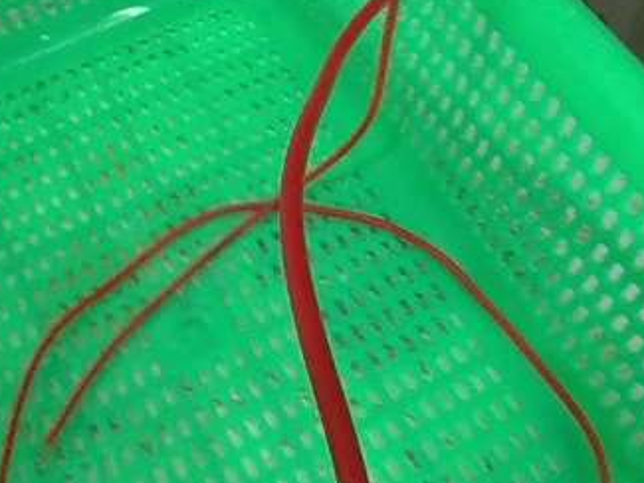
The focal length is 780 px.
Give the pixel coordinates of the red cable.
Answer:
(308,297)

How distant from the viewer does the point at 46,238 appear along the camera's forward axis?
29.4 centimetres

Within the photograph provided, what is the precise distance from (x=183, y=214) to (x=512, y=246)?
12.3 centimetres

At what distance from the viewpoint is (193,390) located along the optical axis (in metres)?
0.262

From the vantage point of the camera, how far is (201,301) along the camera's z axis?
0.278 metres

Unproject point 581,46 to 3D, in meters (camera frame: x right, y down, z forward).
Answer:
(0.069, -0.052, 0.205)

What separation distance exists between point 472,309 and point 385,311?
0.100ft

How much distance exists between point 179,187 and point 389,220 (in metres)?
0.082

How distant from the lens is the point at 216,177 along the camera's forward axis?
303mm

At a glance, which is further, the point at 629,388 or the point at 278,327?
the point at 278,327

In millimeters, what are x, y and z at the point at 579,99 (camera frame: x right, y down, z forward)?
(70, -38, 208)

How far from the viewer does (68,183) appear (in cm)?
30.6

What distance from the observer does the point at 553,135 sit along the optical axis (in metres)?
0.221

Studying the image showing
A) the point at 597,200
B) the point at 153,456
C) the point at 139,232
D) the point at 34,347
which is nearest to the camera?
the point at 597,200

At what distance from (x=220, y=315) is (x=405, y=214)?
0.252ft

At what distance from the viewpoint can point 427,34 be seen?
0.262 m

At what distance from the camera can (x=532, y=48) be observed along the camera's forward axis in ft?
0.713

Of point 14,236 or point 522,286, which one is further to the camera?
point 14,236
